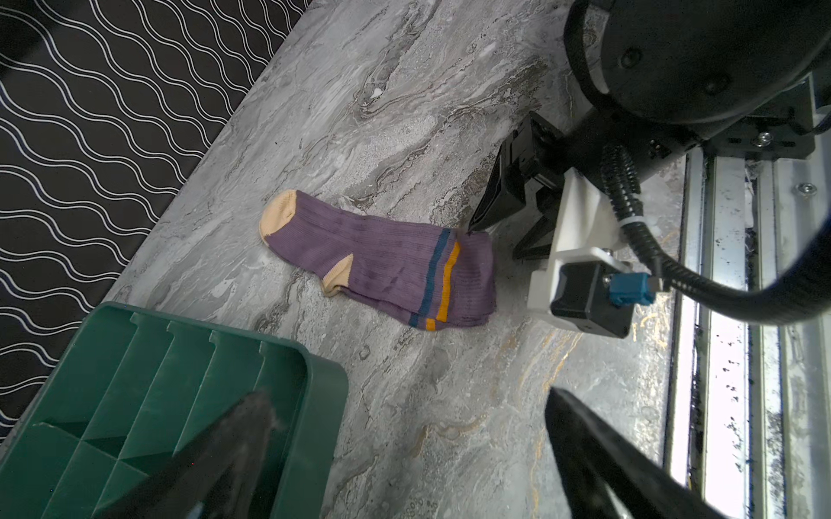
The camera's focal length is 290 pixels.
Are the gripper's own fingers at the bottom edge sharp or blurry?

Blurry and out of focus.

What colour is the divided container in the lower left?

The divided container is dark green.

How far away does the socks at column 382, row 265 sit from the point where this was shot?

33.2 cm.

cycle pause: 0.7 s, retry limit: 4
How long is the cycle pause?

0.7 s

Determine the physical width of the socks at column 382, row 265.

Close to 9.9 cm.

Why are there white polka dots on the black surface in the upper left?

Those aren't polka dots; the black surface has white wavy lines.

